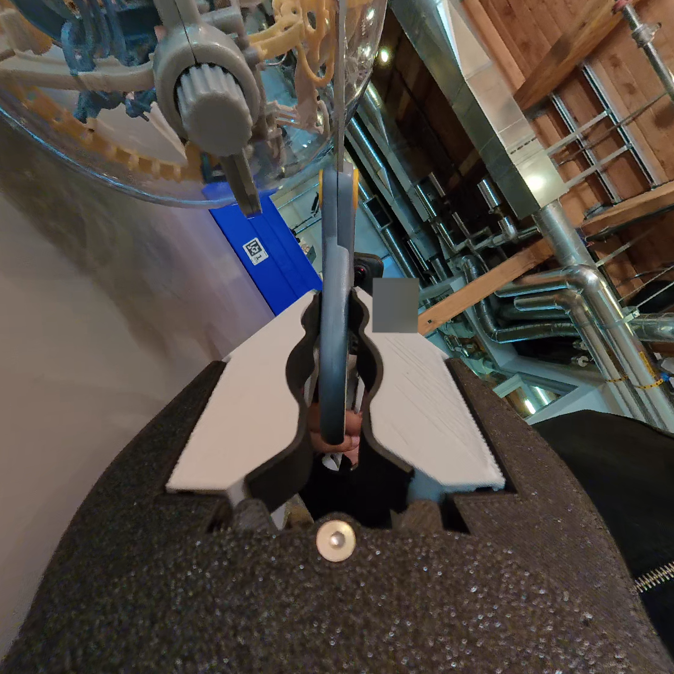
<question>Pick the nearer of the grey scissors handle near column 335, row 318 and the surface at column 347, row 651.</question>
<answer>The surface at column 347, row 651.</answer>
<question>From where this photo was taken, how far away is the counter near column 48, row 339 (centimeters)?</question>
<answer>10.6 cm.</answer>
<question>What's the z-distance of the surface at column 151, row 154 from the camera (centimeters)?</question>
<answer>11.7 cm.</answer>
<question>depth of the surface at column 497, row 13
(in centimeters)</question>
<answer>286.6 cm.</answer>
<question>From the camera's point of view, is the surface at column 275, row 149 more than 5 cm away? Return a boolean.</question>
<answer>True</answer>
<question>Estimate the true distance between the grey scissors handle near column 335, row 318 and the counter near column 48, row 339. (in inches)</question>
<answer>3.6 in.</answer>
